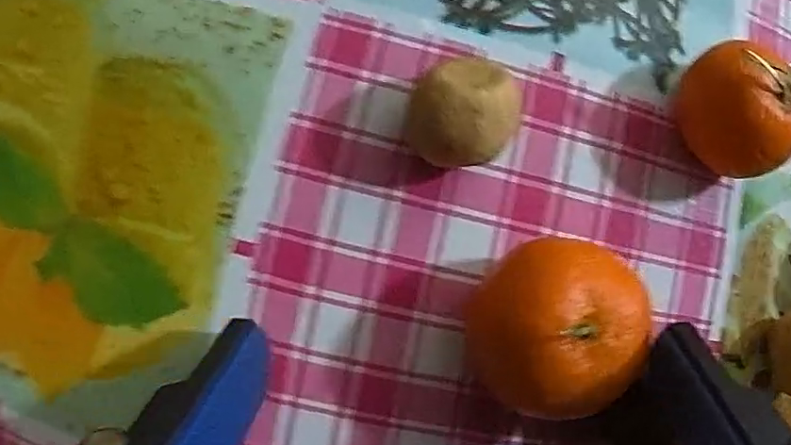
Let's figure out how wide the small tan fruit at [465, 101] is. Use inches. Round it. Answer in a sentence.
I'd estimate 1 inch.
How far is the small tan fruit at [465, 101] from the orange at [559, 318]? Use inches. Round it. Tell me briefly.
About 2 inches.
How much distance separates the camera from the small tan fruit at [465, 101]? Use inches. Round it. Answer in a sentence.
I'd estimate 5 inches.
